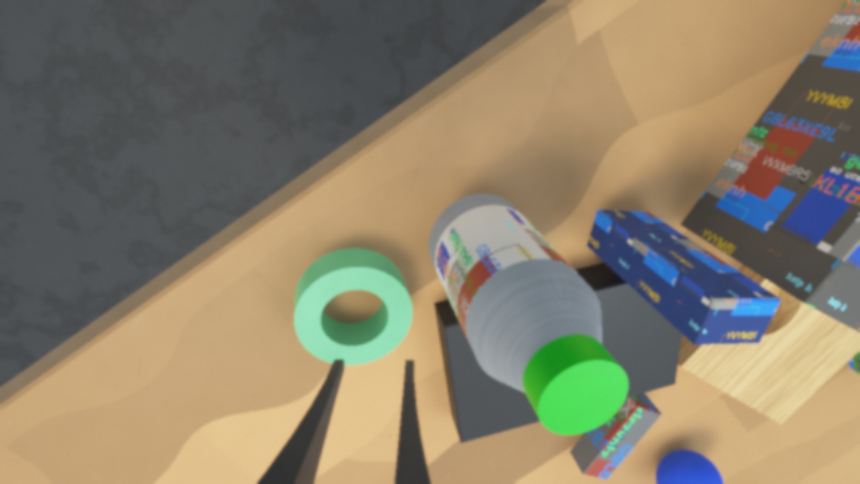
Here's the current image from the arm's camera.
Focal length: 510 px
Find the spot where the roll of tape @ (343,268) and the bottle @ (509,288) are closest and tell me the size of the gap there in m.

0.017

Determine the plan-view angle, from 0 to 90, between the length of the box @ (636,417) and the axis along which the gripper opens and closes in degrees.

62

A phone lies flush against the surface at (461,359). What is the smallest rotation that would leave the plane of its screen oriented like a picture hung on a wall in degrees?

90

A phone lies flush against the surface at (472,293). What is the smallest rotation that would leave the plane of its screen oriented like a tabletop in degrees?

89

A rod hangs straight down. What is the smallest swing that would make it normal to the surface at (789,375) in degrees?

0

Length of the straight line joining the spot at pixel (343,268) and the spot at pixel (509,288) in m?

0.084

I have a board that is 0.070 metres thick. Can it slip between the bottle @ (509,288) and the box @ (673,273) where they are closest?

no

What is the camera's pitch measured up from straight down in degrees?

29

